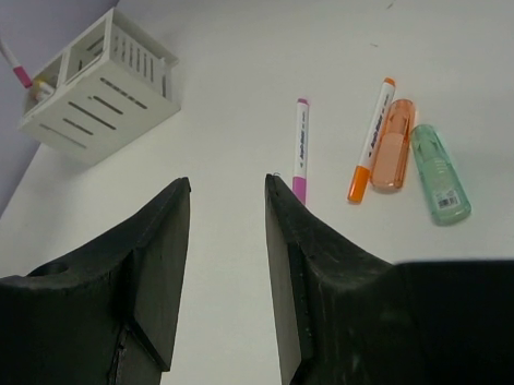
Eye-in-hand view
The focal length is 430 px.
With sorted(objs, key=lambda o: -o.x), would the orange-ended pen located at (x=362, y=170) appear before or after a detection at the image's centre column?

Before

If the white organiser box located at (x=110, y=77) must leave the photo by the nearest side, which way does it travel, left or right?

Left

